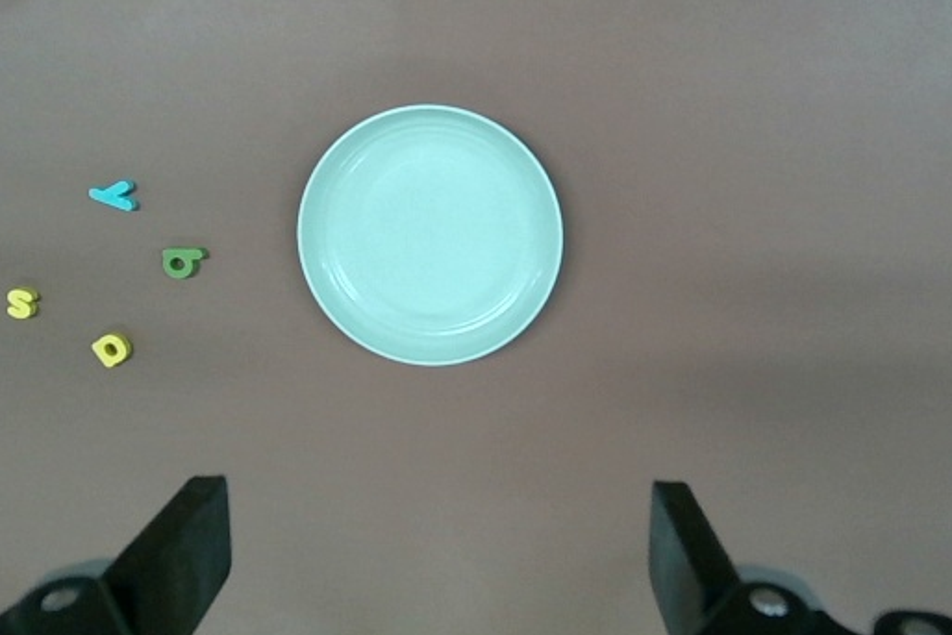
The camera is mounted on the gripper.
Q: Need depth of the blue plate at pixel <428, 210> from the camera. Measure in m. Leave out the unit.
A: 0.550
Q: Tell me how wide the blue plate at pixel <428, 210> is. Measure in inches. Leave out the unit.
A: 7.7
